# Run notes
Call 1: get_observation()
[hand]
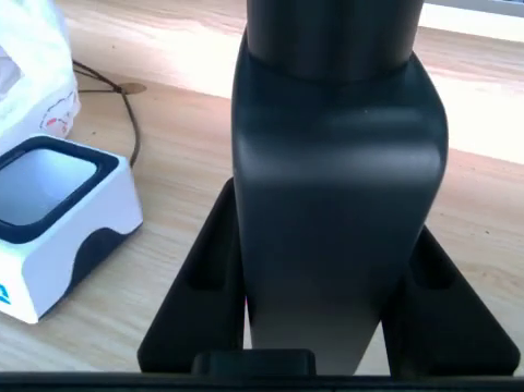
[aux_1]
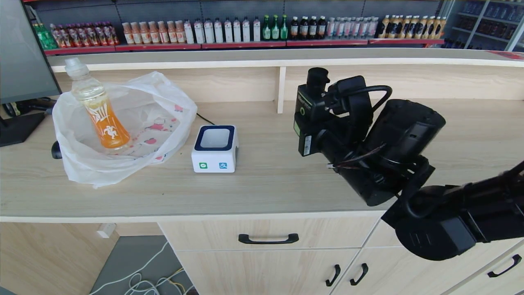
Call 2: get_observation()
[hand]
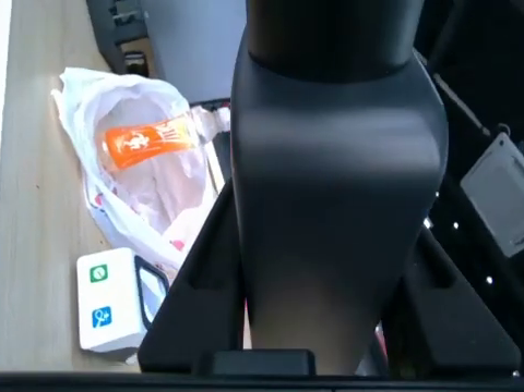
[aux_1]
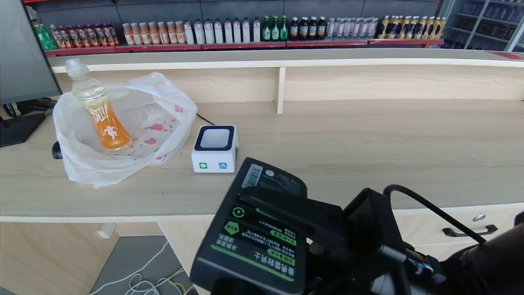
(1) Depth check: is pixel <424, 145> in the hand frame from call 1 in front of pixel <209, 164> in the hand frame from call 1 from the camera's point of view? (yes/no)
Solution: Yes
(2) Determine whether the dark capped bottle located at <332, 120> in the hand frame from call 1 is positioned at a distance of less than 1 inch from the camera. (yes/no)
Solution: No
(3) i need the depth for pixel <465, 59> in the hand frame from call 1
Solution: 15.1 inches.
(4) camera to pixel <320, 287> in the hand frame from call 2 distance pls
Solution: 3.1 inches or so.
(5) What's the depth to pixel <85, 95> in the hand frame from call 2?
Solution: Around 20.1 inches.
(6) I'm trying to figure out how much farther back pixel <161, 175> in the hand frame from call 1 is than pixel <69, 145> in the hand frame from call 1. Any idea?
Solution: Pixel <161, 175> in the hand frame from call 1 is 3.7 inches farther back.
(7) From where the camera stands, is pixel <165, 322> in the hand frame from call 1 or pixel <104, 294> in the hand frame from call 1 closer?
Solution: Looks like pixel <165, 322> in the hand frame from call 1.
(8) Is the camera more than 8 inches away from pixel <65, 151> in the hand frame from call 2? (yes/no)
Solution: Yes
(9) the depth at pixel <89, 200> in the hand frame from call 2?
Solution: It's about 18.7 inches away.
